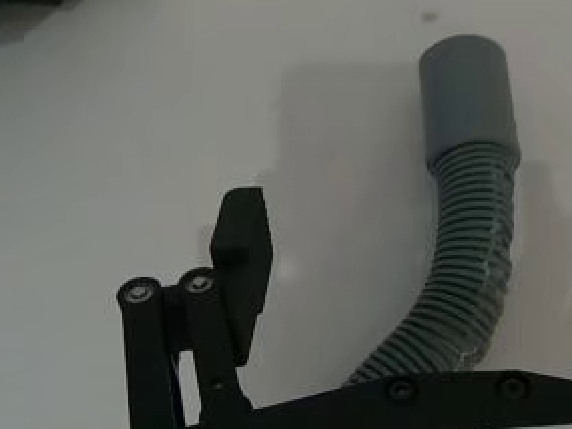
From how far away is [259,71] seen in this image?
236 mm

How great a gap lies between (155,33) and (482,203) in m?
0.119

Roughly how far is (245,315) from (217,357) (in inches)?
0.58

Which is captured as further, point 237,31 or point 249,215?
point 237,31

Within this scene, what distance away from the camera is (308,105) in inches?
9.04

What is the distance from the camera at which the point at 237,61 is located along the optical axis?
0.781 ft

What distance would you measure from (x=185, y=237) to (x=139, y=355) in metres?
0.073

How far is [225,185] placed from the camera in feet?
0.731

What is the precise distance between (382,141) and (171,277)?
68 mm

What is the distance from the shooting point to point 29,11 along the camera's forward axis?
0.832 ft

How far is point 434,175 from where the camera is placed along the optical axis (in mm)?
198

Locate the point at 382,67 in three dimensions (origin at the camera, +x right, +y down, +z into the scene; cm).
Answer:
(2.9, -4.4, 23.2)

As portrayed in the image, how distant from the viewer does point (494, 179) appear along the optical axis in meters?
0.185

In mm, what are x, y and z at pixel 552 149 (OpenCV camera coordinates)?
(75, -18, 215)

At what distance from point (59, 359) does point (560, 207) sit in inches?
5.30

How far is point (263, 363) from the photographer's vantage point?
203mm

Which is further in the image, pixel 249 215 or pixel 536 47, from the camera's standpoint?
pixel 536 47

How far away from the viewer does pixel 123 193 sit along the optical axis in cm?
22.6

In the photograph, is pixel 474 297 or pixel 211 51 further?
pixel 211 51

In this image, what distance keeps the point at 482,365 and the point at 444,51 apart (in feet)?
0.269

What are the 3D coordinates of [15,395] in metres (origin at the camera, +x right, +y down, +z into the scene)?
(-0.064, 0.043, 0.208)
